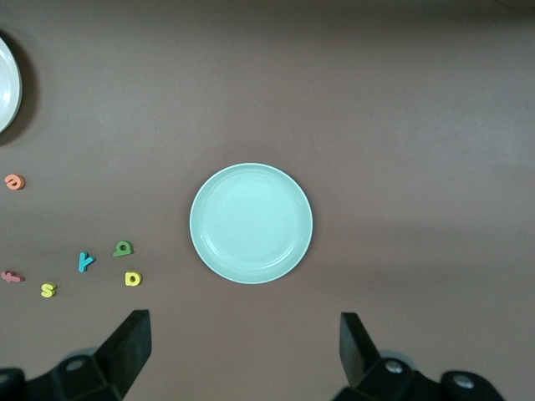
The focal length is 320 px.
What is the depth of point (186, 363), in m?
0.58
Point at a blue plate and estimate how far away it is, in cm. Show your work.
Pixel: (252, 213)
Edges: (208, 181), (293, 266)
Size in pixels = √((293 − 208)² + (266 − 181)²) = 120 px
Actual size ≈ 19.7 cm
Distance = focal length × actual size ÷ size in pixels = 320 × 19.7 ÷ 120 = 52.5 cm
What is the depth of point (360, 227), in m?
0.54
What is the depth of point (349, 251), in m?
0.55
